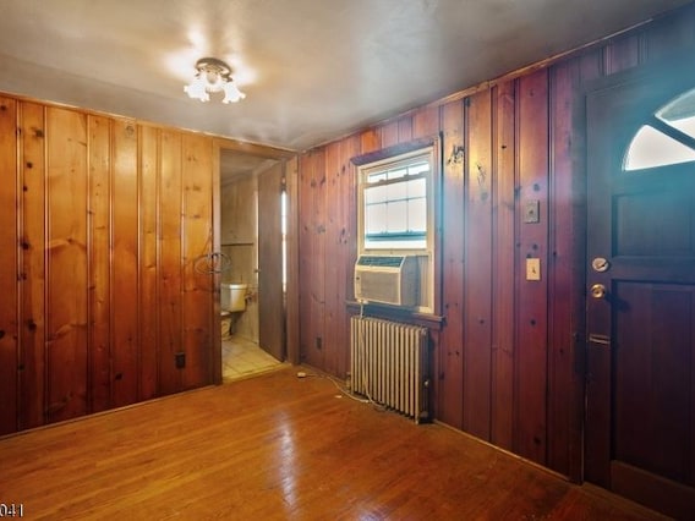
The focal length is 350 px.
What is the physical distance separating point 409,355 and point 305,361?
1581 mm

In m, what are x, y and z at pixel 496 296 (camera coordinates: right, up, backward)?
(0.91, -0.22, -2.14)

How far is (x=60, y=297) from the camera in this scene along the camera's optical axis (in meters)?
2.55

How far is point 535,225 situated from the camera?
197cm

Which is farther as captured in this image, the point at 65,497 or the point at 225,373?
the point at 225,373

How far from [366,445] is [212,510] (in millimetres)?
927

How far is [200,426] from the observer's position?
8.14 feet

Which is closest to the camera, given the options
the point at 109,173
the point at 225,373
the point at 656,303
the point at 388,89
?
the point at 656,303

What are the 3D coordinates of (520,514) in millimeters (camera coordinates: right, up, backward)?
(799, -1171, -1620)

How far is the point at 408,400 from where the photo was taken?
2505mm

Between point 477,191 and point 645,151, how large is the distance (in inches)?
32.3

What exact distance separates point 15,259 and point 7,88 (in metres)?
1.10

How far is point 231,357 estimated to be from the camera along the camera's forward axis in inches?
159

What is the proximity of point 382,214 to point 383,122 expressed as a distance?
2.40 ft

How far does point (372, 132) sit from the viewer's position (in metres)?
2.93

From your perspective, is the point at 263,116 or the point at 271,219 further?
the point at 271,219

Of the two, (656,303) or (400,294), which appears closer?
(656,303)

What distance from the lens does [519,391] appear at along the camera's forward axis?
2038mm

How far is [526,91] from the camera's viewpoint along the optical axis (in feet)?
6.56

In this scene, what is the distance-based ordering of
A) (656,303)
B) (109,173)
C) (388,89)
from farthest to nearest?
1. (109,173)
2. (388,89)
3. (656,303)

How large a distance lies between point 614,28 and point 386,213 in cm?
171

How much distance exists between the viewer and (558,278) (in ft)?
6.15

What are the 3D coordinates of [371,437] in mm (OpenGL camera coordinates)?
(156, -1156, -2304)
